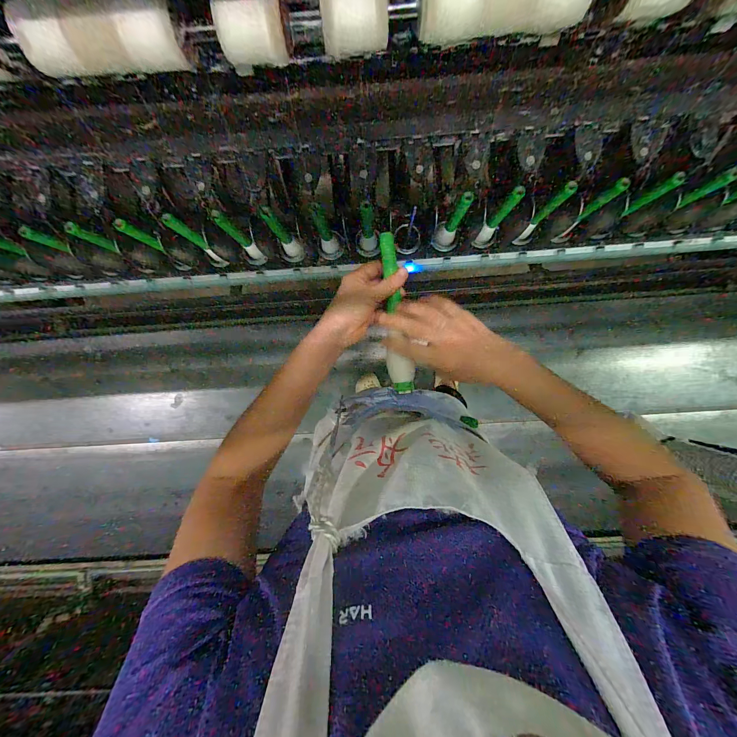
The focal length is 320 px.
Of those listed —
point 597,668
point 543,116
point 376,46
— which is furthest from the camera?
point 543,116

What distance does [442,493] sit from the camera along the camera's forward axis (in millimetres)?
261

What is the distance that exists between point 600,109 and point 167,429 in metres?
1.607

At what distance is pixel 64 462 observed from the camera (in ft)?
4.431

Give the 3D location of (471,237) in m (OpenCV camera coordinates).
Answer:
(0.187, -0.238, 0.577)

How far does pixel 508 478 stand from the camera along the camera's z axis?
30.6 centimetres

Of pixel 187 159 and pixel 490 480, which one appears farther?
pixel 187 159

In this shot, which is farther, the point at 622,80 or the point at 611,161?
the point at 611,161

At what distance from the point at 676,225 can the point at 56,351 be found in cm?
184.9

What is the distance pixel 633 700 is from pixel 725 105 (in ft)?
1.928

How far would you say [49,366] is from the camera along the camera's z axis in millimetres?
1234

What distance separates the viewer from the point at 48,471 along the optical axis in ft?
4.369

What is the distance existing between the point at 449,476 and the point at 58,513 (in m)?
1.760

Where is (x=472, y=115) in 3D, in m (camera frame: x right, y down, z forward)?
(0.129, -0.313, 0.392)

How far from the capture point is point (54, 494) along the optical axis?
1.319 meters

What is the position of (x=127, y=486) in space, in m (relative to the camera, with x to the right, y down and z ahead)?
(-1.034, 0.507, 1.363)

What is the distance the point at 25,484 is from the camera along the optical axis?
1.307m

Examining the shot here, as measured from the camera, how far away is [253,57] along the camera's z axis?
0.220 metres

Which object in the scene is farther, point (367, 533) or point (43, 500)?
point (43, 500)

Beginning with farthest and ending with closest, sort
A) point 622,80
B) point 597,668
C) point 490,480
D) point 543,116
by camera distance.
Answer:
point 543,116 > point 622,80 > point 490,480 > point 597,668

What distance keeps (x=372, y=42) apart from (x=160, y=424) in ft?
4.977

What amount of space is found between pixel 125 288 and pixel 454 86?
0.641 metres

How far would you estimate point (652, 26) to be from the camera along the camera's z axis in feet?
0.917
